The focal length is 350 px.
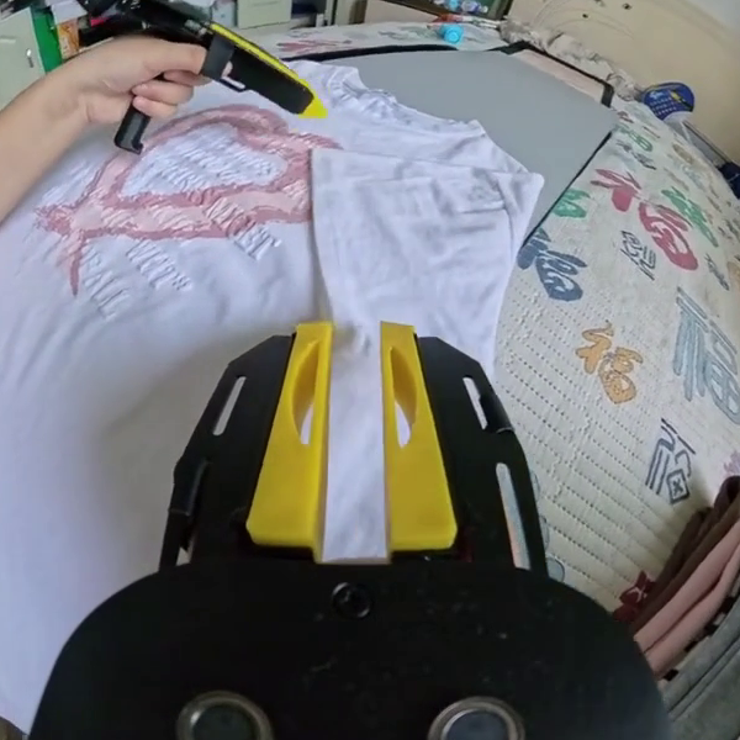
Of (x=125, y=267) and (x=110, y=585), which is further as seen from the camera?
(x=125, y=267)

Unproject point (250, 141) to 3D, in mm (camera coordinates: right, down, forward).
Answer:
(-133, -254, 324)

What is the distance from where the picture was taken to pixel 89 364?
19.8 centimetres

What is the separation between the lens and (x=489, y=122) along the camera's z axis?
0.456 m

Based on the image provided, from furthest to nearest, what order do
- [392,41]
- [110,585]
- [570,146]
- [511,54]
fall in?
1. [511,54]
2. [392,41]
3. [570,146]
4. [110,585]

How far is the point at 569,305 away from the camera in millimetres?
296

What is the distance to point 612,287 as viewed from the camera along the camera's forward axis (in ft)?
1.052

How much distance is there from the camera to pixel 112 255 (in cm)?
23.6

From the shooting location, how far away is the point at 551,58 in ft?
3.317

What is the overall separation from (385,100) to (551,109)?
0.476m

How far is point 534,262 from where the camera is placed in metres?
0.315

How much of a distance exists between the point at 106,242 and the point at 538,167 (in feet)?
1.751

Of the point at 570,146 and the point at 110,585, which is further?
the point at 570,146

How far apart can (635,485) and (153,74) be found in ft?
1.768

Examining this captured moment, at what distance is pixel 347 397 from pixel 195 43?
0.331 m

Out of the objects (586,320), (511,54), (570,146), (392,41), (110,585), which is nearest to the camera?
(110,585)

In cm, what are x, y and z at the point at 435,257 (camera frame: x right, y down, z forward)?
(5.5, -9.2, 27.4)

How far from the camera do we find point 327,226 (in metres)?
0.273

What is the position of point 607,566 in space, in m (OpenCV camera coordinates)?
(0.172, 0.146, 0.199)

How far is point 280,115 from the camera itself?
359 millimetres

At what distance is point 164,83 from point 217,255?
0.188 meters

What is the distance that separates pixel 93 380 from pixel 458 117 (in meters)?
0.571

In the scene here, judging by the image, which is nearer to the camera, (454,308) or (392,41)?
(454,308)
